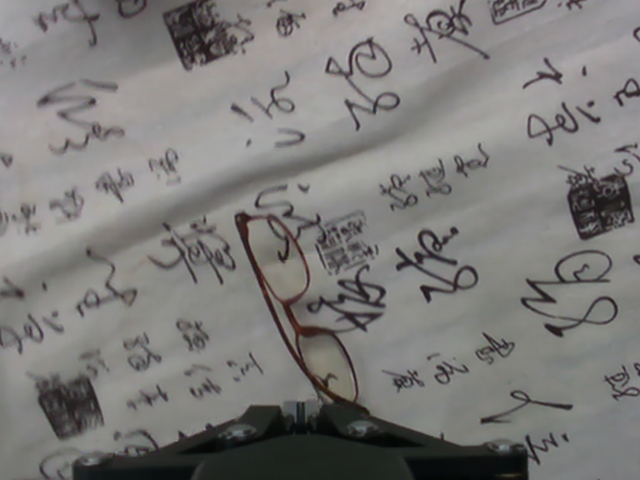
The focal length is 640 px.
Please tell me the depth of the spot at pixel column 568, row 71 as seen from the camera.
33.6 cm.

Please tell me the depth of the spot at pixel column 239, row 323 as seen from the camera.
35.8 cm.

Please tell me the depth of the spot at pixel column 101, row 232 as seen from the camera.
35.1 cm.

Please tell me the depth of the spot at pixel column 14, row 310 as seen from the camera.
35.8 cm.

